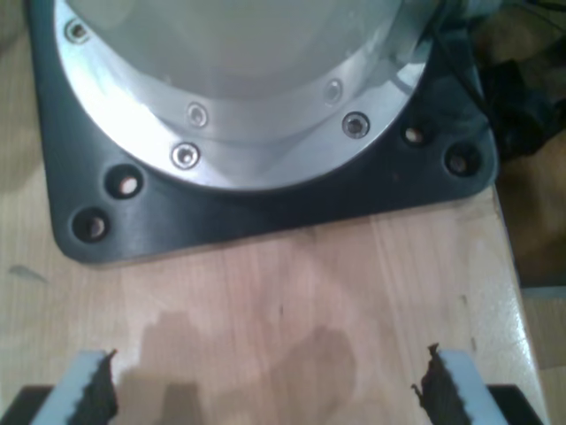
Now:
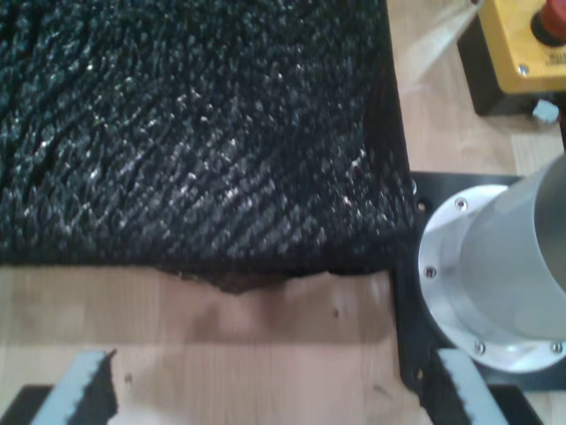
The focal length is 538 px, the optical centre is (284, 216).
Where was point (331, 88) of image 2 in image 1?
out of view
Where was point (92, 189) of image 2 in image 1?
out of view
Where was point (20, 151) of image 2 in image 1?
out of view
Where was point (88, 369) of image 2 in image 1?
on the gripper
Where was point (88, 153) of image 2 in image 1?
out of view
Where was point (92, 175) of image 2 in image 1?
out of view
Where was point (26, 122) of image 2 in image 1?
out of view
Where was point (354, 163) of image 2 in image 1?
out of view
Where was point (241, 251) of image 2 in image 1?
out of view
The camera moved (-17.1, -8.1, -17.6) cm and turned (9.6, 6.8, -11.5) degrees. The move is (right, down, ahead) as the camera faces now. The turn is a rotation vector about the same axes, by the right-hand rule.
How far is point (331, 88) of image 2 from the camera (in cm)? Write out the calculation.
Match in image 1: out of view, so can't triangulate
Estimated depth ≈ 29.4 cm
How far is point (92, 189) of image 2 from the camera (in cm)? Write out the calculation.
Match in image 1: out of view, so can't triangulate
Estimated depth ≈ 25.5 cm
